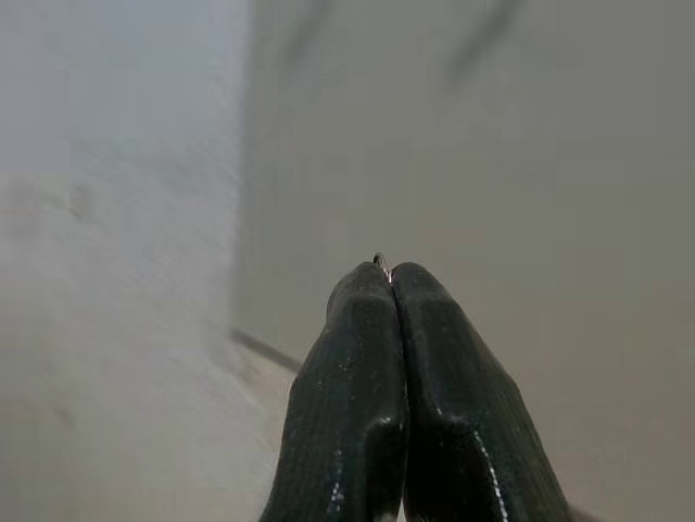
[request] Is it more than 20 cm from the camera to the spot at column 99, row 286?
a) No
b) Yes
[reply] b
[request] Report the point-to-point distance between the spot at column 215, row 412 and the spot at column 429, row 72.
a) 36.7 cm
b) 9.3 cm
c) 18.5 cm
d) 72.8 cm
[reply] c
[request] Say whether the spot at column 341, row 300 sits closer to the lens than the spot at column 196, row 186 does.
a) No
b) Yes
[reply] b
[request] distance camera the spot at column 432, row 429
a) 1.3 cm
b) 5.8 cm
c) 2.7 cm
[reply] b
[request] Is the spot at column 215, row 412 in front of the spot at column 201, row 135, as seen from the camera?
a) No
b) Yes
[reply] a
